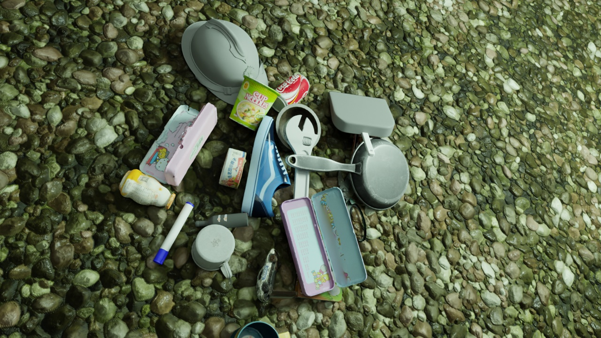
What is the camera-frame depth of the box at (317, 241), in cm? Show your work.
Opposite edges: (315, 194), (341, 287)
True span across the line of sight: about 21.2 cm
Span in the image = sqrt((341 - 315)^2 + (287 - 194)^2) = 97 px
Focal length: about 430 px
Distance from the camera = focal length * true span / span in the image = 430 * 21.2 / 97 = 94.0 cm
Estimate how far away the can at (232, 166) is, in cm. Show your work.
Opposite edges: (238, 149), (227, 186)
True span across the line of sight: about 8.6 cm
Span in the image = sqrt((238 - 227)^2 + (186 - 149)^2) = 39 px
Distance from the camera = focal length * true span / span in the image = 430 * 8.6 / 39 = 94.8 cm
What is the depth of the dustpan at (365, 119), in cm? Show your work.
Opposite edges: (330, 113), (394, 123)
True span across the line of sight: about 16.6 cm
Span in the image = sqrt((394 - 330)^2 + (123 - 113)^2) = 65 px
Distance from the camera = focal length * true span / span in the image = 430 * 16.6 / 65 = 109.8 cm
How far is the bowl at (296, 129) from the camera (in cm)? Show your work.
Opposite edges: (297, 103), (297, 154)
True span across the line of sight: about 12.7 cm
Span in the image = 154 - 103 = 51 px
Distance from the camera = focal length * true span / span in the image = 430 * 12.7 / 51 = 107.1 cm
